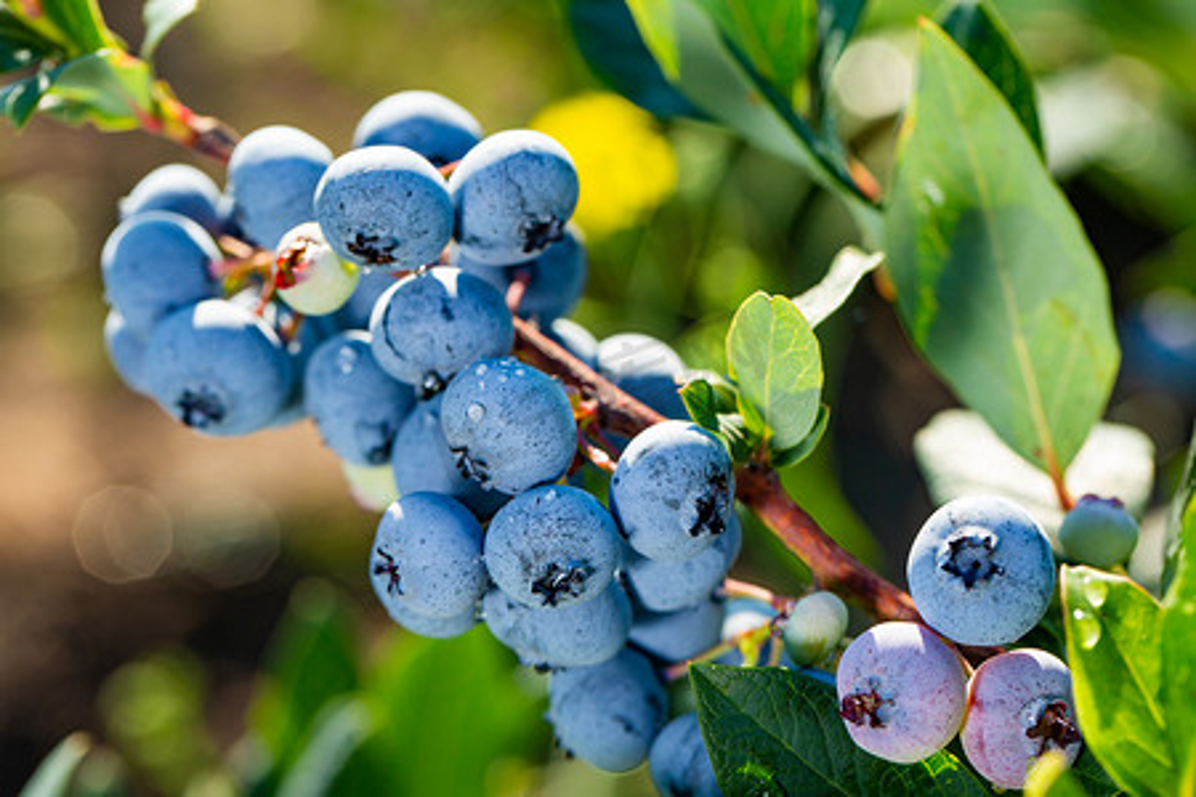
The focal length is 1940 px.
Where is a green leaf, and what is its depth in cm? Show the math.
Pixel: (997, 266)
Endpoints: (923, 22), (1061, 468)
Span in pixels = √((1061 − 923)² + (468 − 22)²) = 467 px
Real span ≈ 5.7 cm
Distance from the camera = focal length × real span ÷ span in pixels = 1940 × 5.7 ÷ 467 = 23.7 cm
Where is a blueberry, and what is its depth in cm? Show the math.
Pixel: (982, 572)
Endpoints: (958, 500), (1005, 644)
Span in pixels = √((1005 − 958)² + (644 − 500)²) = 151 px
Real span ≈ 1.5 cm
Distance from the camera = focal length × real span ÷ span in pixels = 1940 × 1.5 ÷ 151 = 19.3 cm
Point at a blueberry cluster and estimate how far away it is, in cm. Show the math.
Pixel: (968, 609)
Endpoints: (942, 747), (995, 498)
Span in pixels = √((995 − 942)² + (747 − 498)²) = 255 px
Real span ≈ 2.6 cm
Distance from the camera = focal length × real span ÷ span in pixels = 1940 × 2.6 ÷ 255 = 19.8 cm
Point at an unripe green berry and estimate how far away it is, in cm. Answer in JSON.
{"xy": [1098, 532], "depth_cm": 22.7}
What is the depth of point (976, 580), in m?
0.193
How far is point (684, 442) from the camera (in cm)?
19.9
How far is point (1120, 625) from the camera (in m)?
0.186
